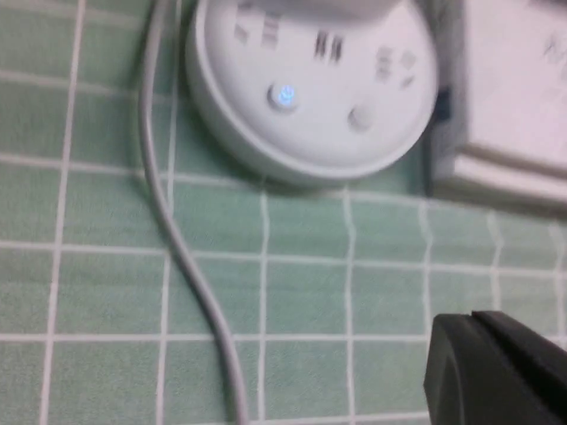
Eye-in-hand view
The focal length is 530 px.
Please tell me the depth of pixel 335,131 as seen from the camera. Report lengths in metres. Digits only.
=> 0.266
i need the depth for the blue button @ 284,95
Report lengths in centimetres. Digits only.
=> 25.8
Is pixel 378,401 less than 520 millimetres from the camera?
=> yes
